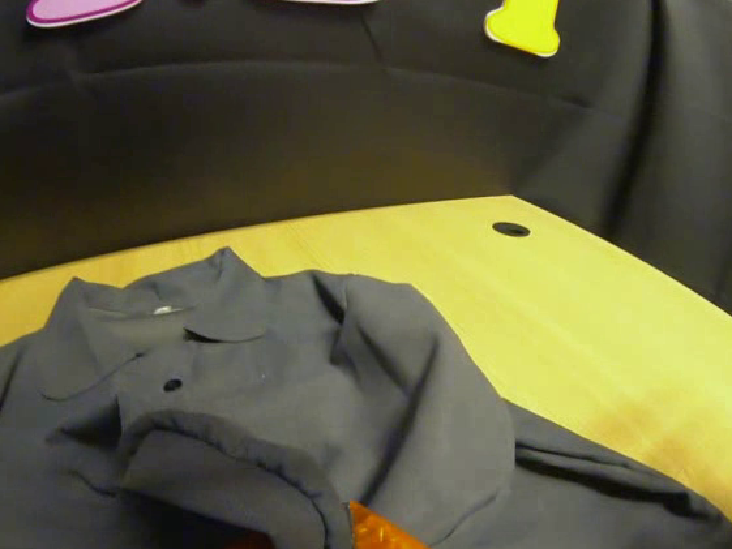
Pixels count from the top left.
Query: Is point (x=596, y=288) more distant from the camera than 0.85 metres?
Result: no
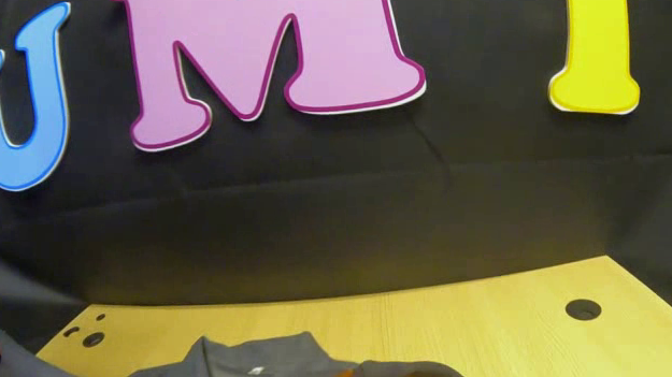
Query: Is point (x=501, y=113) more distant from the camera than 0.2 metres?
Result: yes
